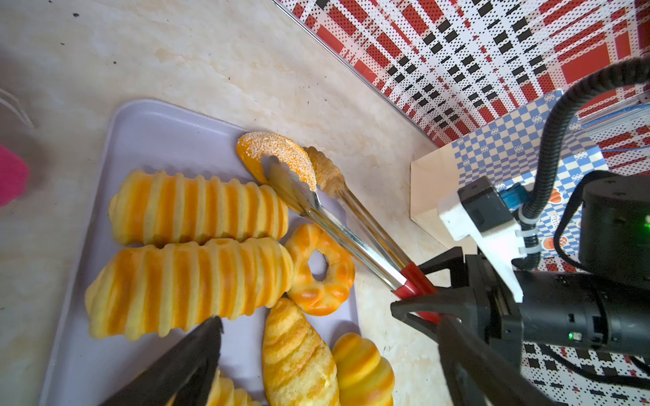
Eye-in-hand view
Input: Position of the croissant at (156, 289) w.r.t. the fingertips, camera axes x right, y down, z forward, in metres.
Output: -0.114, 0.005, 0.057
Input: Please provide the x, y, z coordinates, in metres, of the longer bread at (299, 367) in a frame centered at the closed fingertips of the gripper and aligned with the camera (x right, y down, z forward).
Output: -0.027, 0.090, 0.112
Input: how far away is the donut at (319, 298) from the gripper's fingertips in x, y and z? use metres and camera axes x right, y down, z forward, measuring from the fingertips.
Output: -0.011, 0.053, 0.163
